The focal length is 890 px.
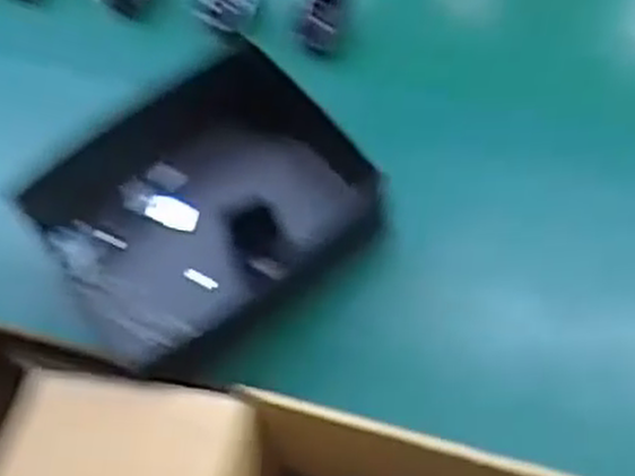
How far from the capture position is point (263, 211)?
722 millimetres

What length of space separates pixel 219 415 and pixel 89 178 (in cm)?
24.4

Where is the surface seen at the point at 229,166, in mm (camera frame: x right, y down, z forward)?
(-73, -60, 751)

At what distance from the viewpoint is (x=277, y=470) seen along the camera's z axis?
0.73m

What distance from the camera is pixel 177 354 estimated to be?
2.181 feet

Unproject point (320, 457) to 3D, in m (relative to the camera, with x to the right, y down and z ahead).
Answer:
(0.002, 0.177, 0.724)

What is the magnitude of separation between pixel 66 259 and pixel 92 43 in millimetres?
341

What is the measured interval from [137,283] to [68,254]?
6.0 cm

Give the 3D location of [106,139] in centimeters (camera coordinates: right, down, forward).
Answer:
(-16.5, -7.7, 70.6)

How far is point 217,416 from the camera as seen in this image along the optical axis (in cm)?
57.7

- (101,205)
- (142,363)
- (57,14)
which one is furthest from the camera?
(57,14)

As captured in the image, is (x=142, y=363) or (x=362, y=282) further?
(x=362, y=282)

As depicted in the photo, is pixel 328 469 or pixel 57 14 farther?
pixel 57 14

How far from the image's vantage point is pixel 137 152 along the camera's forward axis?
2.392ft

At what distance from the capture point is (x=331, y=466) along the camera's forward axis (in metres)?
0.72

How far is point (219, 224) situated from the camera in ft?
2.45

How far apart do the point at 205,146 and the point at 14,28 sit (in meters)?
0.34

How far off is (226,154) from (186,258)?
9.3 centimetres

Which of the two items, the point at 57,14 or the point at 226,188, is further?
the point at 57,14

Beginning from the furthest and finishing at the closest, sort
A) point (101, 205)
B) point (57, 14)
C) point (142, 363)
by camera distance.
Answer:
1. point (57, 14)
2. point (101, 205)
3. point (142, 363)

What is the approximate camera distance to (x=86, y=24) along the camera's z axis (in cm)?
97.0

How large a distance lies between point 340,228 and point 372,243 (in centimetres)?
4.1

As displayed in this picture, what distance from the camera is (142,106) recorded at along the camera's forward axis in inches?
27.81
